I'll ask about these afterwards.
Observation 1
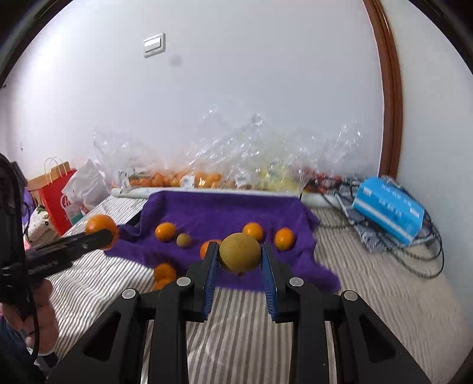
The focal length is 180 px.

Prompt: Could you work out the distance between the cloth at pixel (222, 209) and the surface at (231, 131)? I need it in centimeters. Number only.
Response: 23.8

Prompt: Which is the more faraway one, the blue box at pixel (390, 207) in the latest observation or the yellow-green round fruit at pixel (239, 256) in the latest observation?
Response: blue box

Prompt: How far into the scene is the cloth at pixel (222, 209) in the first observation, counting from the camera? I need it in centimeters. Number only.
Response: 40.1

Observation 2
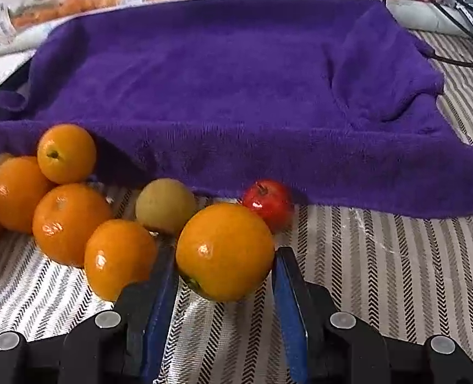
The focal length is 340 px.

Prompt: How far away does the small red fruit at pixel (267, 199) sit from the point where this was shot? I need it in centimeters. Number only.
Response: 14.6

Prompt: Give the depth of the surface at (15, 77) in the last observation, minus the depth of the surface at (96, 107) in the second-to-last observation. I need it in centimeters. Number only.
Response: -27.0

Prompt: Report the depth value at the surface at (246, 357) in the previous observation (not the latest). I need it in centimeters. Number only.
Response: 13.6

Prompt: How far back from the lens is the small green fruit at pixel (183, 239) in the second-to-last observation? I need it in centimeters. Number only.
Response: 28.9

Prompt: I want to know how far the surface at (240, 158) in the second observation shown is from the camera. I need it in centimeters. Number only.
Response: 15.5

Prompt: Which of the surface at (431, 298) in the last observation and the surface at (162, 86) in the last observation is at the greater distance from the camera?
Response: surface at (162, 86) in the last observation

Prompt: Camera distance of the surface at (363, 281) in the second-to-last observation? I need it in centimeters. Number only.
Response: 20.3

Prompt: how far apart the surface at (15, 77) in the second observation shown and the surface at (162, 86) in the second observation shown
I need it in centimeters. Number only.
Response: 14.9

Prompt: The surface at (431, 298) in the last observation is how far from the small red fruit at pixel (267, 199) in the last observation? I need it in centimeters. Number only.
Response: 8.5

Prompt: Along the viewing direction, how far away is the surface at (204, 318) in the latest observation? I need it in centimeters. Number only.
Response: 13.1

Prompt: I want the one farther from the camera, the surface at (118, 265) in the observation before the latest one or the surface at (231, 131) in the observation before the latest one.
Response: surface at (231, 131) in the observation before the latest one

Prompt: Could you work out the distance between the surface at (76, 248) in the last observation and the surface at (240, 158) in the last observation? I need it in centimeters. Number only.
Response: 8.6

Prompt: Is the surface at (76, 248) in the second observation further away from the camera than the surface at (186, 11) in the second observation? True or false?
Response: False.

